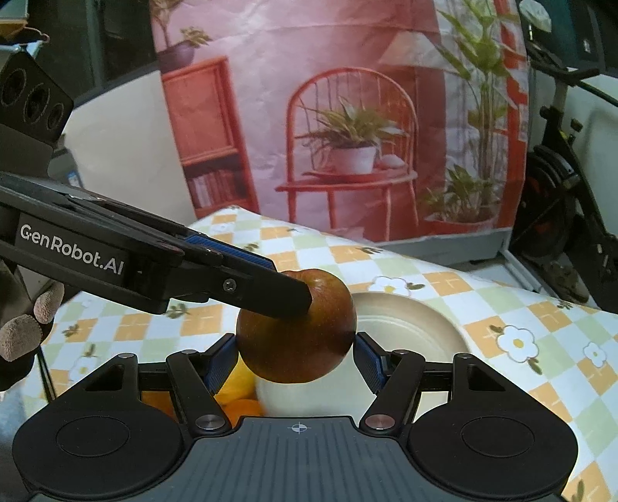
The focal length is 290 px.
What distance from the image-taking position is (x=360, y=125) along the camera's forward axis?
762mm

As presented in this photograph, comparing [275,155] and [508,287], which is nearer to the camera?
[508,287]

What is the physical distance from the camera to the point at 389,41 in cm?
60.7

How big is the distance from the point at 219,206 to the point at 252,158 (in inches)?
7.19

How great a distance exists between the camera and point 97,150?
975mm

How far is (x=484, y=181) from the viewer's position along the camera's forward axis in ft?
2.821

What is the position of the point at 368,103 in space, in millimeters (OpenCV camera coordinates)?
(207, -484, 723)

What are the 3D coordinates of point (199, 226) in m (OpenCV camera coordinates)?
(-0.219, -0.097, 0.614)

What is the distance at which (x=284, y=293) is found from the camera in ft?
0.363

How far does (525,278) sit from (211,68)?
54.09 inches

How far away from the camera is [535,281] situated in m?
0.885

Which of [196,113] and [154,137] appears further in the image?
[154,137]

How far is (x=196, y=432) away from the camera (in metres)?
0.054

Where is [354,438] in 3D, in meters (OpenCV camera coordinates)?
(0.012, 0.035, 0.052)

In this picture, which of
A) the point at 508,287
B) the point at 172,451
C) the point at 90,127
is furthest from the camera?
the point at 90,127

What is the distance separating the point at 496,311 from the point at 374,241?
2.333 ft

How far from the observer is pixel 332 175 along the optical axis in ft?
2.789

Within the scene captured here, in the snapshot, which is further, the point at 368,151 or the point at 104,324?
the point at 368,151

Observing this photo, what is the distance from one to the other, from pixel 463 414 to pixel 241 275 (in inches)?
3.15

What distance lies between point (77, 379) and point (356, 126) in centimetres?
87.8

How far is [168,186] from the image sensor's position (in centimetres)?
111.1

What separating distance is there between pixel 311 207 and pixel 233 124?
1.168ft

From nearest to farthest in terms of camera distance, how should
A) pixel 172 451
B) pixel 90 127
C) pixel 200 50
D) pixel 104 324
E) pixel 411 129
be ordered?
pixel 172 451
pixel 104 324
pixel 200 50
pixel 411 129
pixel 90 127
